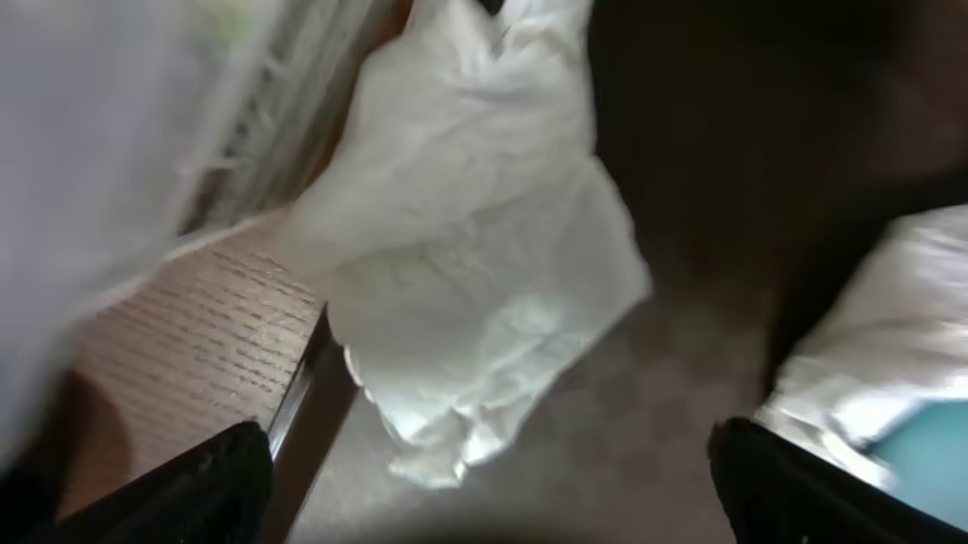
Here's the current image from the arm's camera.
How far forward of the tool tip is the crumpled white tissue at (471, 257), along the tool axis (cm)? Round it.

2 cm

